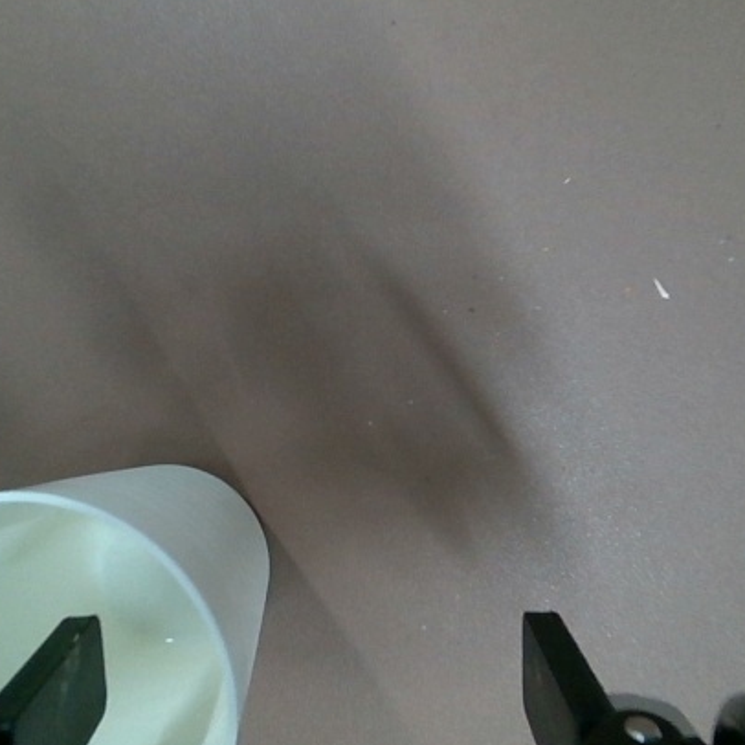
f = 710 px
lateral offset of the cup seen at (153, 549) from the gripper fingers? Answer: 1.0 inches left.
